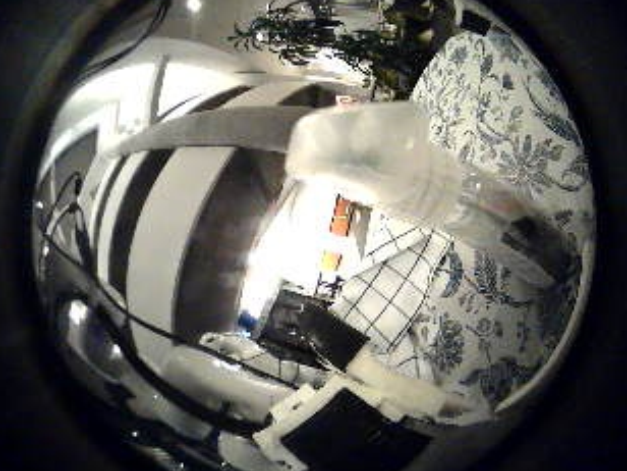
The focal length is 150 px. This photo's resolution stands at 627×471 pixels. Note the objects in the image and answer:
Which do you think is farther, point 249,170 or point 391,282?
point 249,170

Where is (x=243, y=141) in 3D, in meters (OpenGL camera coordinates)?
(-0.846, 1.117, -1.575)

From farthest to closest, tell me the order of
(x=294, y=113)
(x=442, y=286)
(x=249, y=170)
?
(x=249, y=170) > (x=294, y=113) > (x=442, y=286)

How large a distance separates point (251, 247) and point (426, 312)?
263.3cm

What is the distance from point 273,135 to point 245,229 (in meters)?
1.388

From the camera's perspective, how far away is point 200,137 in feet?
5.012

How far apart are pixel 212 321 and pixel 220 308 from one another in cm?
24.2

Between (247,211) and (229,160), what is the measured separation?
804 millimetres

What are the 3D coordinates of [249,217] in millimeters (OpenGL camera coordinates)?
(-973, 273, -2245)

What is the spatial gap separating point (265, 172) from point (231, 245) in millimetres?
1225

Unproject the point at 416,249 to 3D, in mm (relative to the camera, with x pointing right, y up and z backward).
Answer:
(214, -31, -287)

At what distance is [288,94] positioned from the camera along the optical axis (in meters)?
2.129

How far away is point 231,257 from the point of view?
6.967 feet

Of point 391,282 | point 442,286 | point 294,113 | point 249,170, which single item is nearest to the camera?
point 442,286

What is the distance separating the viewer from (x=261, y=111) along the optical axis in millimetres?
1397

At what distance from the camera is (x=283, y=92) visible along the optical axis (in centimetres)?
215.6

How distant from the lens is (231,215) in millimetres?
1889

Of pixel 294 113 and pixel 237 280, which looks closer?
pixel 294 113

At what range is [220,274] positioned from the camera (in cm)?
199.8

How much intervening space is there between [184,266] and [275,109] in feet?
6.658

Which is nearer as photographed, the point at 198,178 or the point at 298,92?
the point at 198,178

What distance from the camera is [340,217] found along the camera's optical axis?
4714 mm

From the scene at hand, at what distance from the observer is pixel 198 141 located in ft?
5.160
